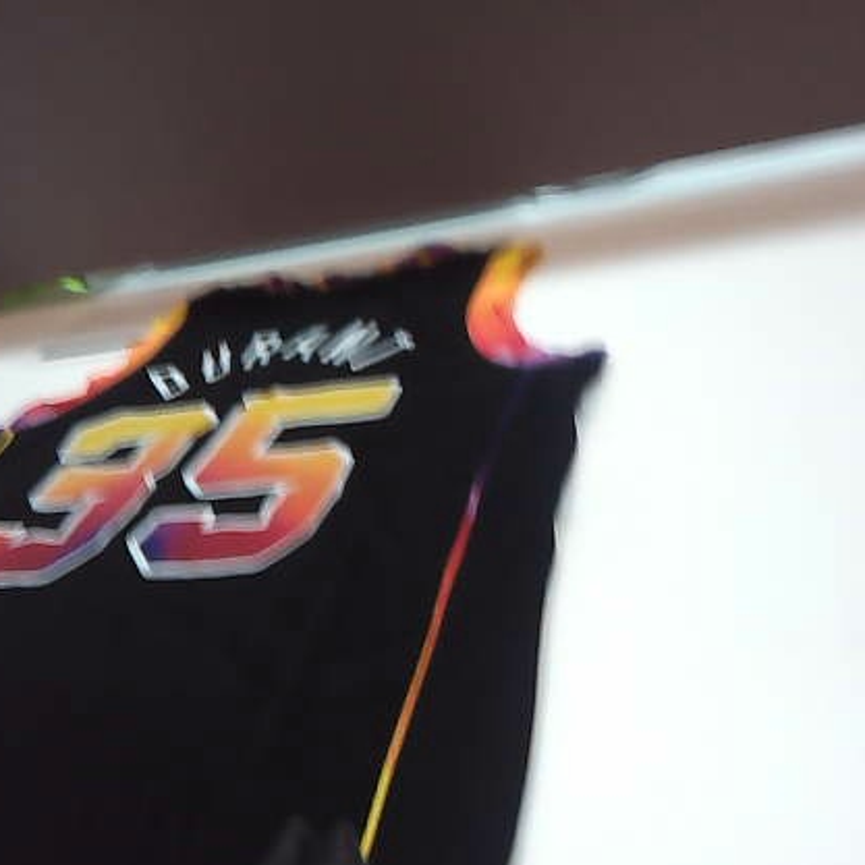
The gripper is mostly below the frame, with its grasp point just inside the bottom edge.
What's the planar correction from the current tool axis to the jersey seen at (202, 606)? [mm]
86 left and 166 down

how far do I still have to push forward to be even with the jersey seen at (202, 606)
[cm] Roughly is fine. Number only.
25

